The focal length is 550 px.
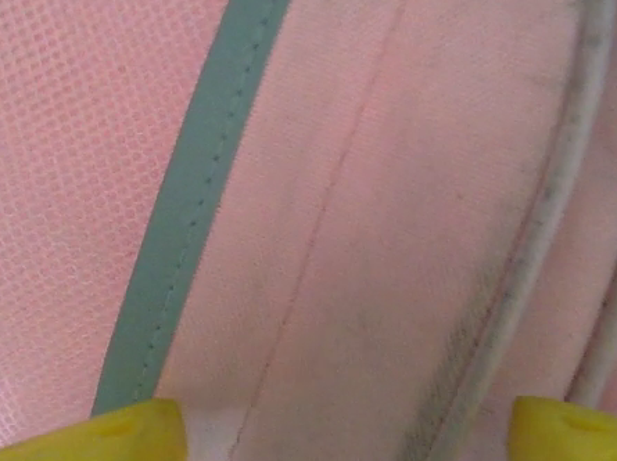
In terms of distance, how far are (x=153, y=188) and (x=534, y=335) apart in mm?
76

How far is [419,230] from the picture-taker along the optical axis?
3.40 inches

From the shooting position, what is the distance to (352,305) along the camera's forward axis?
9.0cm

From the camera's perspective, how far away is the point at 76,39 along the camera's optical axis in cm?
9.8

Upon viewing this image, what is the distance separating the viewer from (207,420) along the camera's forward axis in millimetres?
97

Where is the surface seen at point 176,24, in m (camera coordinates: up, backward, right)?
(0.036, -0.095, -0.023)

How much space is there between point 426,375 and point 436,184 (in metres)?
0.031

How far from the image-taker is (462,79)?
83 millimetres

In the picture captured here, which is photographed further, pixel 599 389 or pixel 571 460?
pixel 599 389

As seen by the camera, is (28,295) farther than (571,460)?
Yes

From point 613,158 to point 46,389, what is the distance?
0.381 feet

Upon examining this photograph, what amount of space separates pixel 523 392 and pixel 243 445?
2.11 inches

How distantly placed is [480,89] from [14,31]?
0.082 metres

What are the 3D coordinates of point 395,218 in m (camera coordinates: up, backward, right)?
(0.002, -0.087, 0.014)

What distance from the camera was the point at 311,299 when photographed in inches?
3.60

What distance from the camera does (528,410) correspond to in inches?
3.27

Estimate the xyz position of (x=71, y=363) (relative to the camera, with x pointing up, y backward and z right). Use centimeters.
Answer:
(-2.6, -10.7, -4.5)

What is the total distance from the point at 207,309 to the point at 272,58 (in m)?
0.043

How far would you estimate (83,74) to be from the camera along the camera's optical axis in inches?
3.89

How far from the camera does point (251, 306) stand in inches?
3.66
